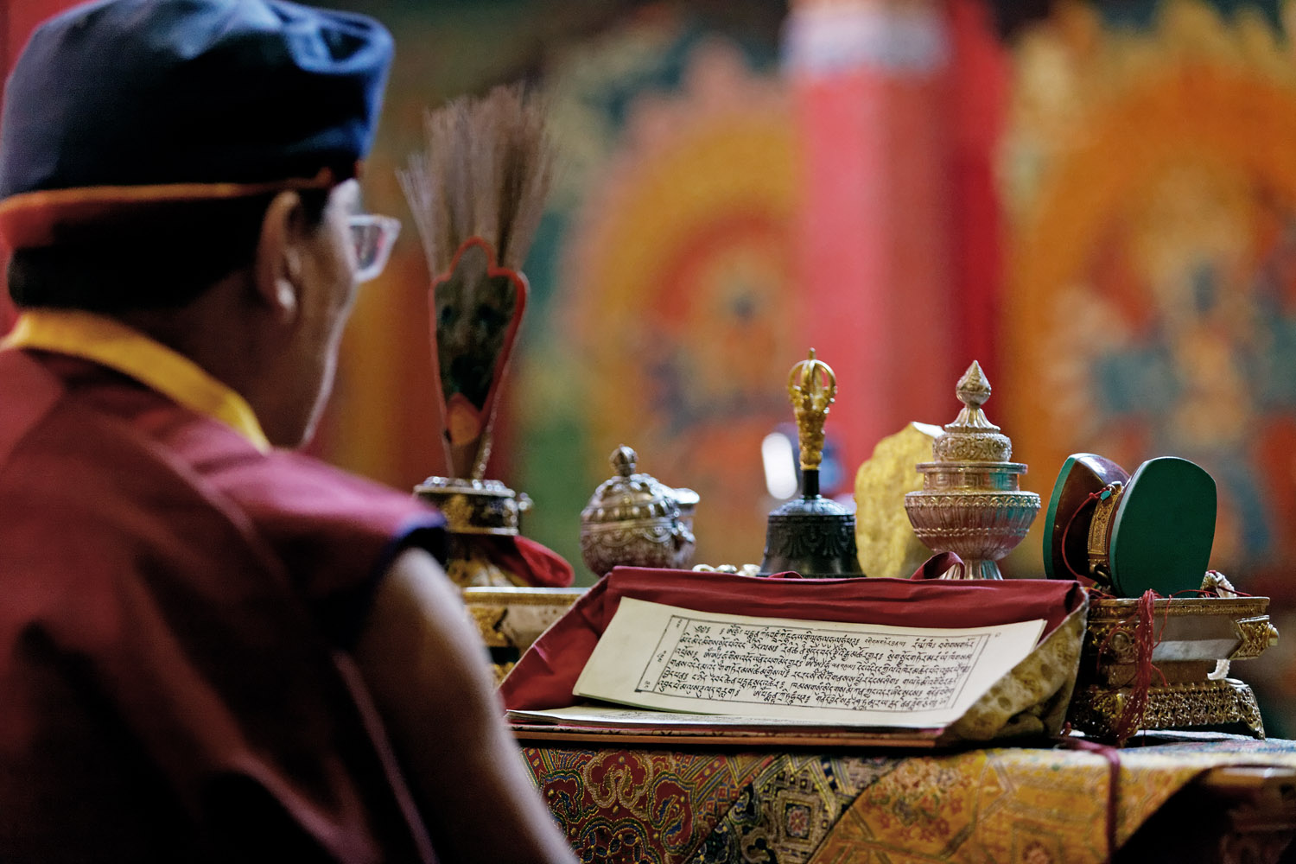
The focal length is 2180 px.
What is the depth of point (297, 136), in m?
1.171
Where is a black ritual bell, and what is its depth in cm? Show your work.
Position in the image: (811, 514)
Endpoints: (811, 349), (811, 576)
Size in pixels = 576 - 349 = 227 px
Actual size ~ 18.4 cm
Depth = focal length * actual size / size in pixels = 2180 * 18.4 / 227 = 176.7 cm
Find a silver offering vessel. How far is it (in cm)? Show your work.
Position in the image: (972, 490)
Endpoints: (972, 363), (972, 578)
Size in pixels = 578 - 363 = 215 px
Actual size ~ 16.1 cm
Depth = focal length * actual size / size in pixels = 2180 * 16.1 / 215 = 163.2 cm
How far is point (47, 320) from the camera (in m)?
1.177
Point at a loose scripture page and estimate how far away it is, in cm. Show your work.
Position in the image: (798, 667)
Endpoints: (588, 663), (1016, 663)
Size in pixels = 1016 - 588 = 428 px
Actual size ~ 30.5 cm
Depth = focal length * actual size / size in pixels = 2180 * 30.5 / 428 = 155.4 cm
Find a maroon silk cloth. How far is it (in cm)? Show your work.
Position in the image: (775, 602)
Endpoints: (521, 659), (1070, 581)
Size in pixels = sqrt((1070 - 521)**2 + (659 - 581)**2) = 555 px
Actual size ~ 41.0 cm
Depth = focal length * actual size / size in pixels = 2180 * 41.0 / 555 = 161.0 cm
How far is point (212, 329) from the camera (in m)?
1.171
